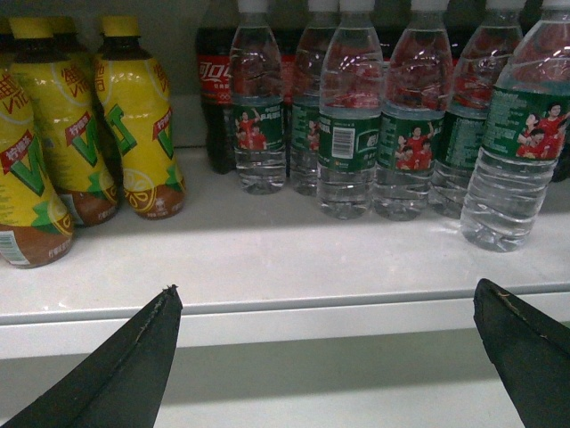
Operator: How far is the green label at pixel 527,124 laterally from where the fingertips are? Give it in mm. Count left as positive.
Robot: -180
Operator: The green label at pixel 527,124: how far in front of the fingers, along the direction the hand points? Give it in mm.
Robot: 207
